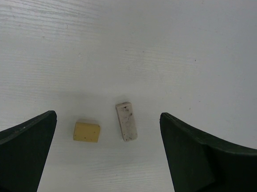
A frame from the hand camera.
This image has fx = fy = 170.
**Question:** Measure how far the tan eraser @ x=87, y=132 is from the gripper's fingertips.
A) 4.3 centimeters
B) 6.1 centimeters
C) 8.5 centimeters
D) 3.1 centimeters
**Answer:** C)

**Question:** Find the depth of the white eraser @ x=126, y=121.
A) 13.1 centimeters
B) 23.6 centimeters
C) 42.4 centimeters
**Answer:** B)

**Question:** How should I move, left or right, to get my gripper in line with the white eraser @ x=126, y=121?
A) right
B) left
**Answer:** A)

